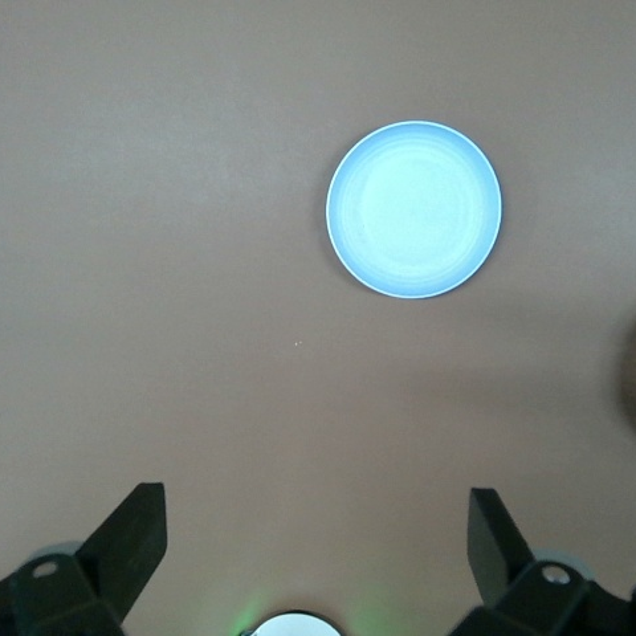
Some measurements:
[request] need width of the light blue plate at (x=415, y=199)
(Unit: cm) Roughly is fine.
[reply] 20
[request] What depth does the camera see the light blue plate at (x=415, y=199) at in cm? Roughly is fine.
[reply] 60
